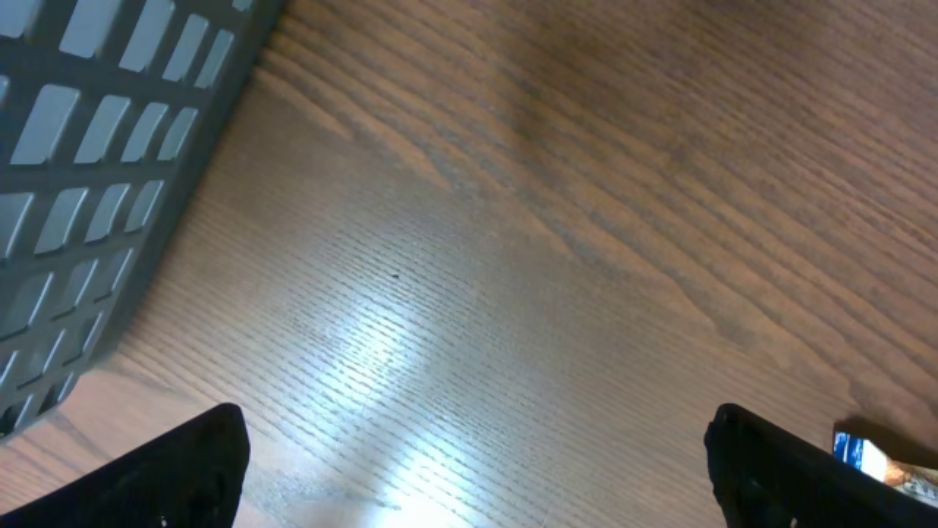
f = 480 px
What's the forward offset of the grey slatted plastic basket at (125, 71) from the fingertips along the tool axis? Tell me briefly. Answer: Roughly 9.5 cm ahead of the tips.
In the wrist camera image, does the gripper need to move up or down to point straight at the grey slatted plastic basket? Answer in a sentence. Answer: The gripper should go up.
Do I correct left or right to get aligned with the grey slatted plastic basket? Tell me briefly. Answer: Left, I think.
